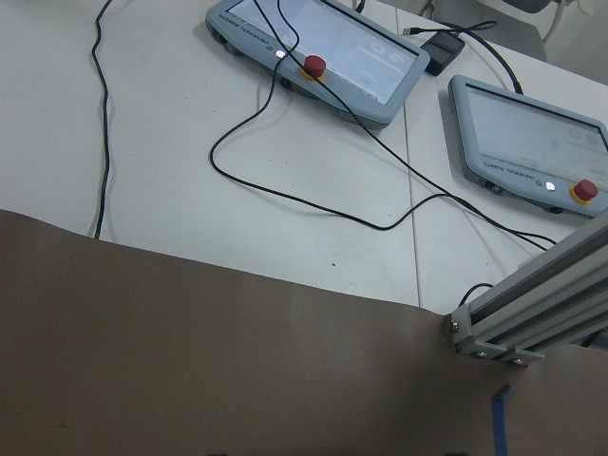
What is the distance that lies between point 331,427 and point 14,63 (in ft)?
1.69

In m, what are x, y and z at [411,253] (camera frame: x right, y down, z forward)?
(0.126, 0.027, 0.518)

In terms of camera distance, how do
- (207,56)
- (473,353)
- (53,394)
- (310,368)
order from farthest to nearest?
1. (207,56)
2. (473,353)
3. (310,368)
4. (53,394)

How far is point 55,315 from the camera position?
0.26m

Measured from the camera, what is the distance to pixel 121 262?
0.963 feet

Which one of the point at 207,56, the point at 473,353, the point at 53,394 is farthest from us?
the point at 207,56

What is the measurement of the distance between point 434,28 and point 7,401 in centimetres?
84.6

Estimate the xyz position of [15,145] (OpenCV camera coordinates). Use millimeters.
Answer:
(-290, -85, 442)

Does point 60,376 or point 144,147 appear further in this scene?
point 144,147

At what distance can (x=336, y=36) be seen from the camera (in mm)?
660

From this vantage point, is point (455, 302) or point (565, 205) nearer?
point (455, 302)

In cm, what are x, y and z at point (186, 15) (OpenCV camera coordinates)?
(-16.9, -30.9, 63.5)

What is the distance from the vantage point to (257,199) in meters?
0.49

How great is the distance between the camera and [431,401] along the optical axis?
308 mm

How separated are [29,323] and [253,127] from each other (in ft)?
1.18

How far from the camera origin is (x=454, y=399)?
0.31 m

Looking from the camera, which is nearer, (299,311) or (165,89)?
(299,311)

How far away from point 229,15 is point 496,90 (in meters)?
0.43

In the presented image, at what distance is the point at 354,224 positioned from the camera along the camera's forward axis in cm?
51.6

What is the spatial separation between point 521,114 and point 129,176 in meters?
0.59

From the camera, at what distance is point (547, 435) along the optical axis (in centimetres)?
32.1

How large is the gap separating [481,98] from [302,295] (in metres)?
0.53

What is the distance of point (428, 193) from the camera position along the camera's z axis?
58.3 cm
